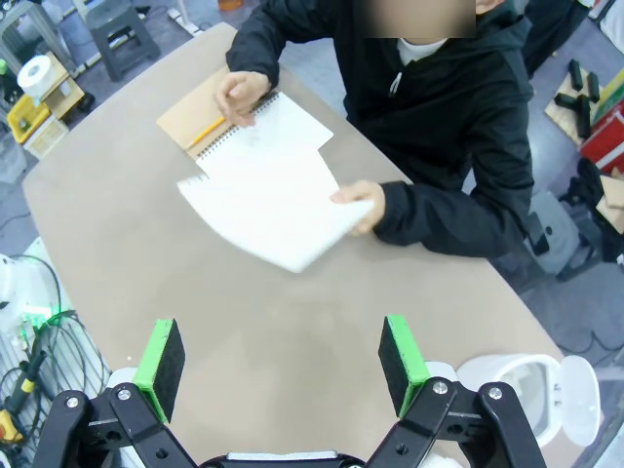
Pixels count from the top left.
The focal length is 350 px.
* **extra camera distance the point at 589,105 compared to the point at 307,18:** 100.2 cm
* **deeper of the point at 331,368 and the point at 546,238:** the point at 546,238
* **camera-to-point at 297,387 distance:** 49.5 cm
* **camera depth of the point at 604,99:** 170.1 cm
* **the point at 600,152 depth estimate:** 146.7 cm
